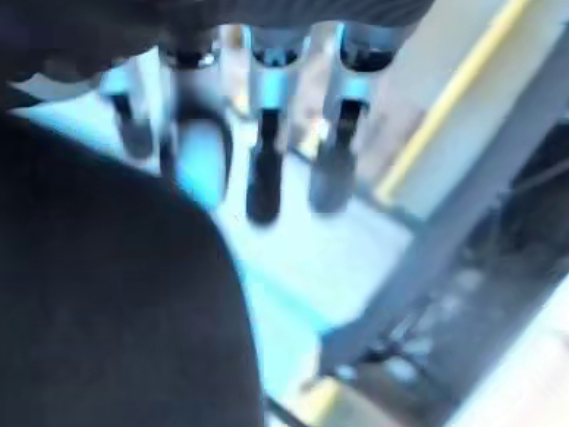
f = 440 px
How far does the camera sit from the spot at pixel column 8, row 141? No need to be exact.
About 7 centimetres from the camera.
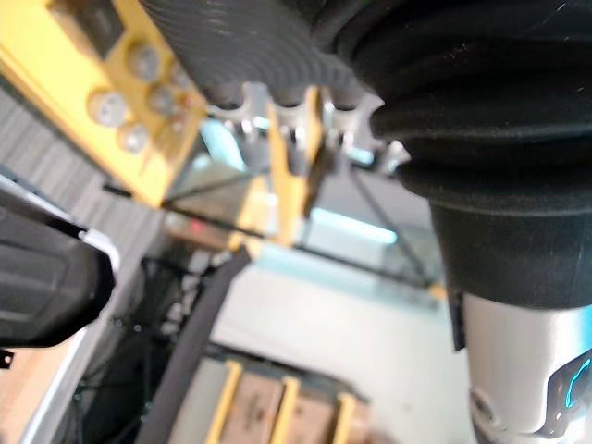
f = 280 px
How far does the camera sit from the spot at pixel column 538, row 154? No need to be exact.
About 6 centimetres from the camera.
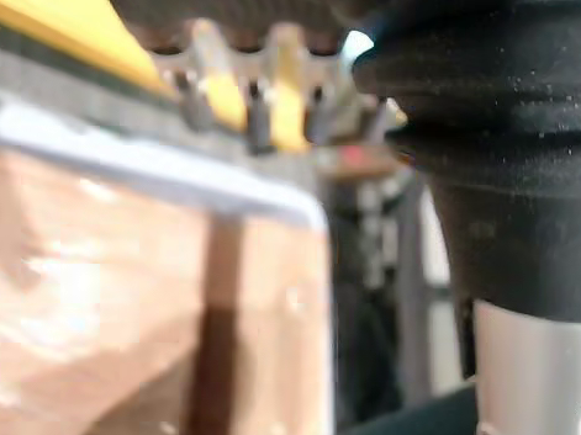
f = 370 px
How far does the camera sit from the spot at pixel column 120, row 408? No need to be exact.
About 18 centimetres from the camera.
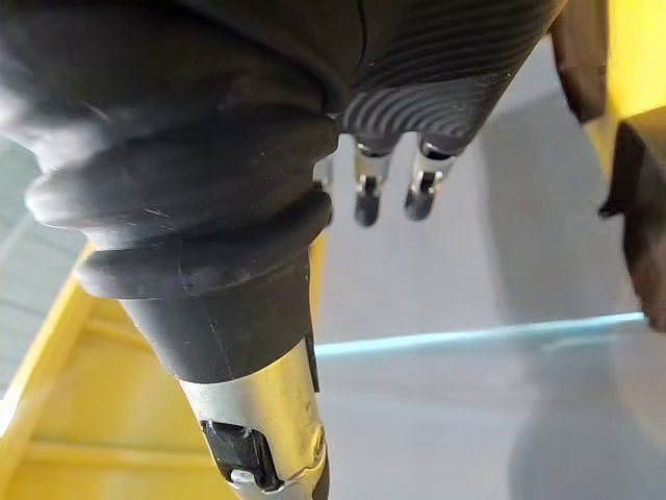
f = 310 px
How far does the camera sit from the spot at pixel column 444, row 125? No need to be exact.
About 9 centimetres from the camera.
